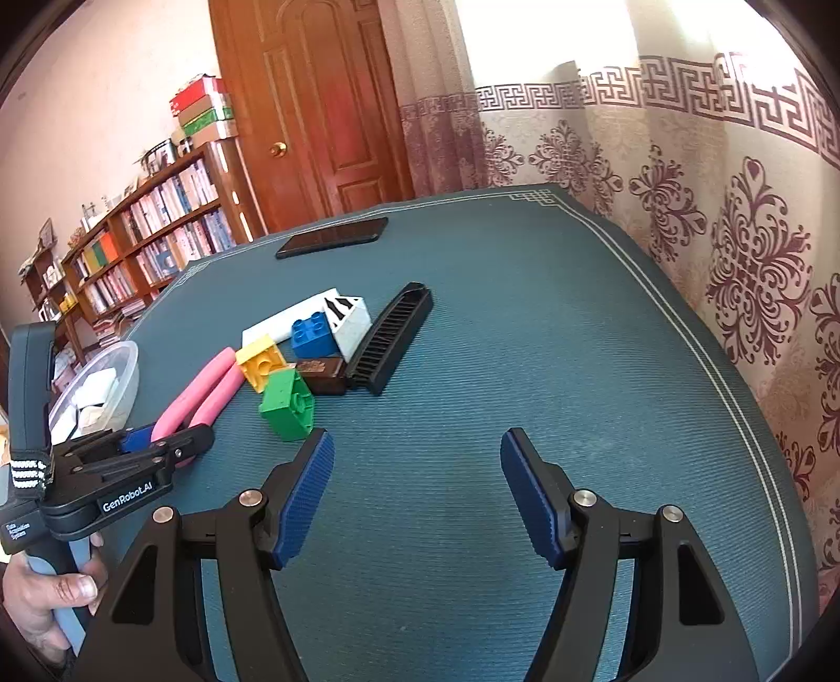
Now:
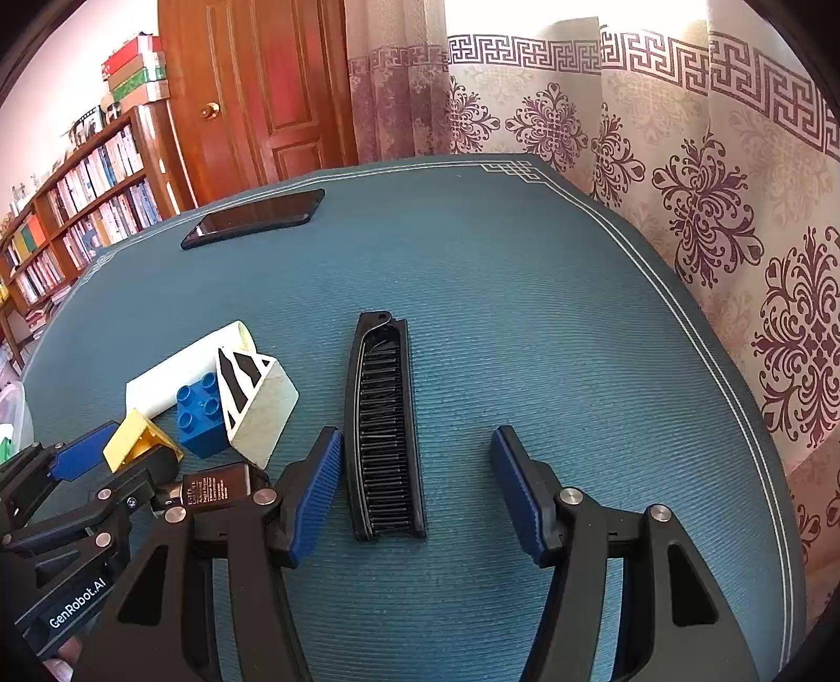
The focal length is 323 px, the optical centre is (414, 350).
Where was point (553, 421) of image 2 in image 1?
[527, 336]
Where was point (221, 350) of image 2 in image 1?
[326, 298]
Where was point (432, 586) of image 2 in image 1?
[442, 415]
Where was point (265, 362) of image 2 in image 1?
[356, 299]
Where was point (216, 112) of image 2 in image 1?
[283, 150]
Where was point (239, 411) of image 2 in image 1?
[340, 320]
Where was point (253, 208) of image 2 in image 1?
[334, 230]
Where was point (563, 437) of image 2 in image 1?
[533, 343]
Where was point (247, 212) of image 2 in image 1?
[328, 233]
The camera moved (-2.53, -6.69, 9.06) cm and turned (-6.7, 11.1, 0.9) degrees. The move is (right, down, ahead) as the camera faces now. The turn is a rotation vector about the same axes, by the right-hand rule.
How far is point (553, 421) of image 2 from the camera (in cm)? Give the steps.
In image 1: (527, 336)
Lens distortion: too large to triangulate
Estimated depth ≈ 12.9 cm
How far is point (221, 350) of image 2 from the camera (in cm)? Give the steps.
In image 1: (326, 298)
Lens distortion: too large to triangulate
Estimated depth ≈ 13.1 cm
